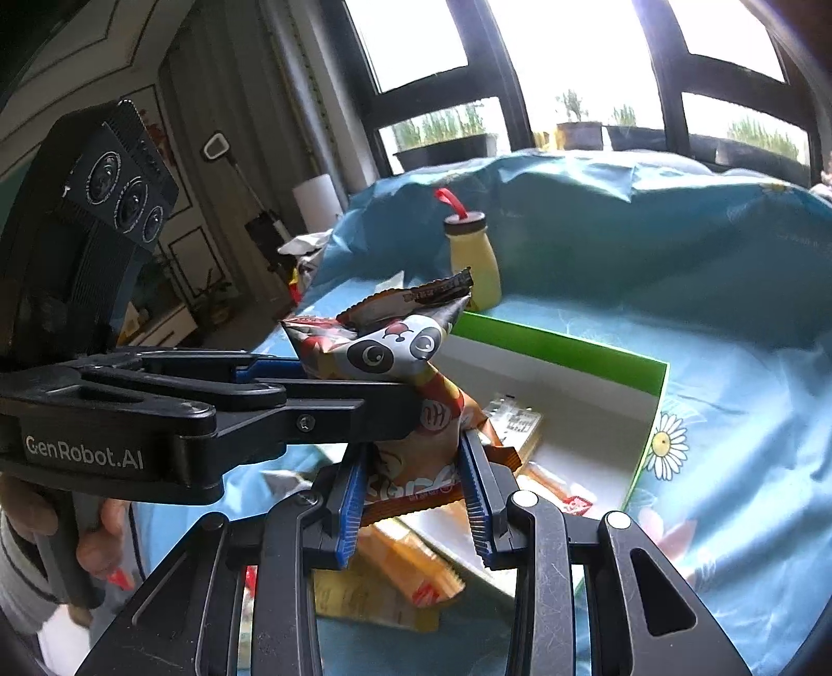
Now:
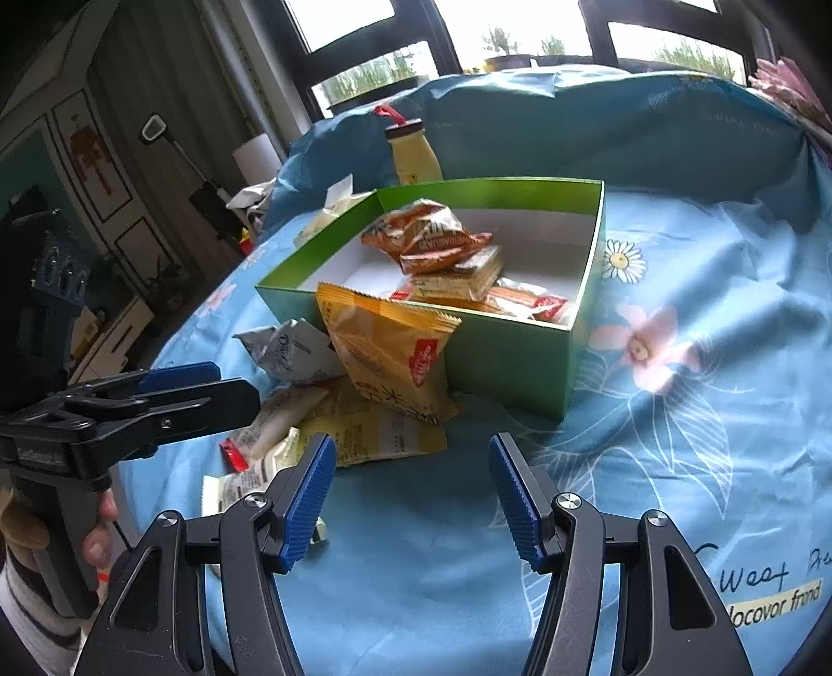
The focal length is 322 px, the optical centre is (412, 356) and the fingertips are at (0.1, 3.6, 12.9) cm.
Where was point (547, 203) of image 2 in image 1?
[602, 369]
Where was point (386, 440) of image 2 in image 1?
[387, 611]
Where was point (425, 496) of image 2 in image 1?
[409, 665]
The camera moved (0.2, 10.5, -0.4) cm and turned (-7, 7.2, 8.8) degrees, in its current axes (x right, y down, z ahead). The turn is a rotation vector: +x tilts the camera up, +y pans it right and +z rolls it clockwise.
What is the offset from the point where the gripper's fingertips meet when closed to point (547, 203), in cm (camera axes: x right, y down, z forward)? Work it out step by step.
Same point in image 1: (602, 369)
Lens distortion: too large to triangulate
Depth by eye ≈ 26.4 cm
Right of the camera ≈ 12.9 cm
Down from the camera ≈ -14.7 cm
Offset = (right, down, depth) - fingertips = (12.9, -14.7, 26.4) - (0.1, 3.6, 12.9) = (12.8, -18.3, 13.5) cm
Between the fingers? no
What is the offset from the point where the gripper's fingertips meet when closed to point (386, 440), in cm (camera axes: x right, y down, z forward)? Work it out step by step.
Same point in image 1: (387, 611)
Lens distortion: too large to triangulate
Depth by eye ≈ 19.3 cm
Right of the camera ≈ -1.6 cm
Down from the camera ≈ 5.2 cm
Offset = (right, down, depth) - fingertips = (-1.6, 5.2, 19.3) - (0.1, 3.6, 12.9) = (-1.7, 1.6, 6.4) cm
Between the fingers? no
